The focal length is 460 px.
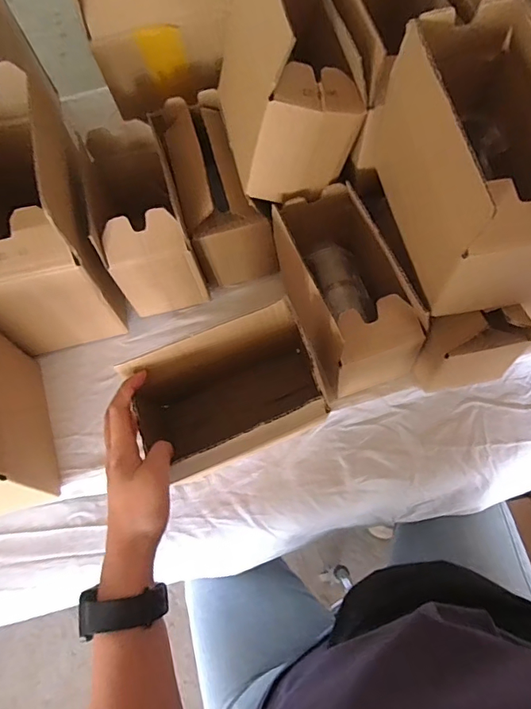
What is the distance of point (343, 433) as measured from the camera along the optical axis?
0.53 meters

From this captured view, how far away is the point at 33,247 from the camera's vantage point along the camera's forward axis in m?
0.47

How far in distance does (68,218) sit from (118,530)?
305mm

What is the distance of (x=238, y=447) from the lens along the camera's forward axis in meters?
0.39

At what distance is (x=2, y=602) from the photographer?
0.52 m

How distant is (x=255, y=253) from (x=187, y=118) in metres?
0.18

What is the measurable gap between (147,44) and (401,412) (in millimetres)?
544

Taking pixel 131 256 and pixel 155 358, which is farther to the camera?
pixel 131 256

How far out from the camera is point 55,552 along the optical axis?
52.3 centimetres

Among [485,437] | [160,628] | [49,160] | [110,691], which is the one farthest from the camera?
[485,437]

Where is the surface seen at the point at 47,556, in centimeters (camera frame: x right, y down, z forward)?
(-24.3, 22.5, 52.0)

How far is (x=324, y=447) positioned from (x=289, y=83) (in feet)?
1.22

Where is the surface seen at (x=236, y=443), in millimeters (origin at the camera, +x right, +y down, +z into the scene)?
(-25, 75, 389)

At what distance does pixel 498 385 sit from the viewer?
54.1cm

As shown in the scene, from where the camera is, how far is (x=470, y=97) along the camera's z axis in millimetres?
388

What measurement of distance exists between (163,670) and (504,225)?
0.39 meters

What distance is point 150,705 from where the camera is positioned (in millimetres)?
310

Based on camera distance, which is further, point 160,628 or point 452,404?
point 452,404

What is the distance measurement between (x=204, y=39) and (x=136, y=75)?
0.10 metres

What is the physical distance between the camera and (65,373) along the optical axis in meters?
0.60

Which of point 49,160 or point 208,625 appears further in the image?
point 208,625

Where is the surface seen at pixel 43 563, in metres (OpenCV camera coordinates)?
(-0.247, 0.233, 0.518)

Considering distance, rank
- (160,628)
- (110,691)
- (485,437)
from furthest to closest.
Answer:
(485,437), (160,628), (110,691)
